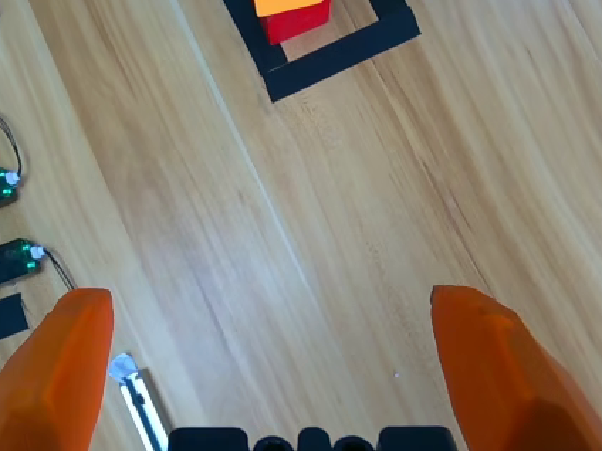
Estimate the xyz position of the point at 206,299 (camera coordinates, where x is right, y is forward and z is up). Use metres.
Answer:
(-0.059, 0.344, -0.047)

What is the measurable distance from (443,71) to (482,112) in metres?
0.035

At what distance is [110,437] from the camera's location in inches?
13.02

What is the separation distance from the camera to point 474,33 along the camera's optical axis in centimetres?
36.6

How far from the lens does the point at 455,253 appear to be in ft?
1.134

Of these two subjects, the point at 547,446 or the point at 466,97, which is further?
the point at 466,97

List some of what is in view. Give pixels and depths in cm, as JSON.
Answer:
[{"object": "black tape rectangular block", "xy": [344, 51], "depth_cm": 36.6}, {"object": "red cube", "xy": [297, 16], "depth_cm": 34.6}]

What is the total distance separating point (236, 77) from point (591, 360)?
0.277 m

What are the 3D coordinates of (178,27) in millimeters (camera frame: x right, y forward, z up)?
(-81, 370, 129)

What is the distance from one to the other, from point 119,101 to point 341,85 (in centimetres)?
14.4

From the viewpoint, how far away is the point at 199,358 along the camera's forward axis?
338 mm

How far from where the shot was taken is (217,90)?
1.193 ft

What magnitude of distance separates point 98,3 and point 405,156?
0.744ft

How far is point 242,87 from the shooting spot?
36.4 cm

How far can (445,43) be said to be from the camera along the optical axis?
0.365m

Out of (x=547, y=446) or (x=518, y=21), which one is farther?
(x=518, y=21)

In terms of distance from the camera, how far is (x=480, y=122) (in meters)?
0.357

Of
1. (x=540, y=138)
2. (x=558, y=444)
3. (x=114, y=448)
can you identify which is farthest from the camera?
(x=540, y=138)
